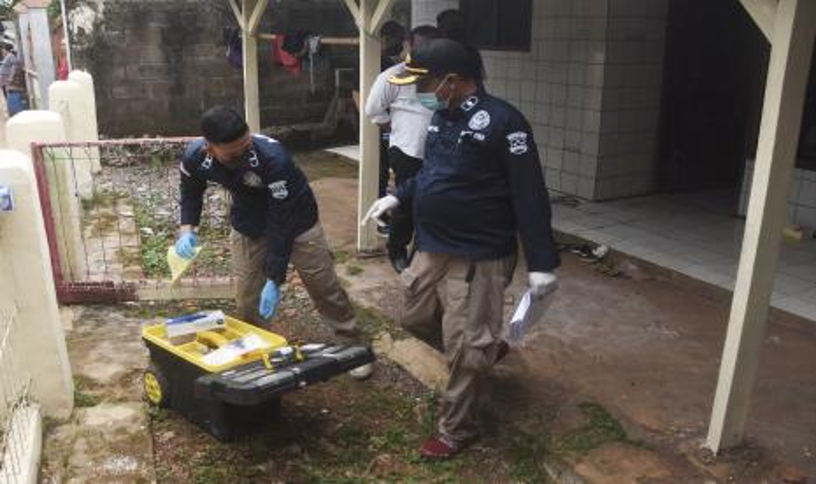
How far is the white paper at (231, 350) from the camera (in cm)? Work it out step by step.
Edge pixels: (204, 362), (263, 338)
True span ≈ 28.7 cm
Apparent span = √((263 - 204)² + (362 - 338)²) = 64 px
Focal length ≈ 730 px
Distance from the camera = focal length × true span / apparent span = 730 × 28.7 / 64 = 327.4 cm
